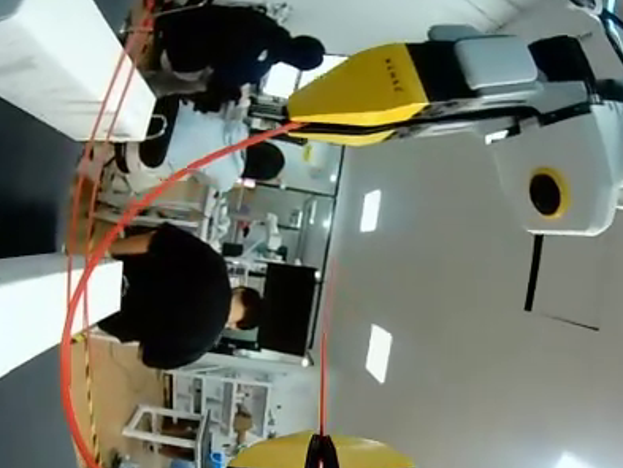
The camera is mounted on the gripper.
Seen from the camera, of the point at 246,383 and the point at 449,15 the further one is the point at 246,383.
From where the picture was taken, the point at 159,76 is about 1.77 m away.
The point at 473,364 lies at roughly 2.07 m from the camera.
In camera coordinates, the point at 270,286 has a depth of 2.25 m.
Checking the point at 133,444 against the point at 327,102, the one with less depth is the point at 327,102.
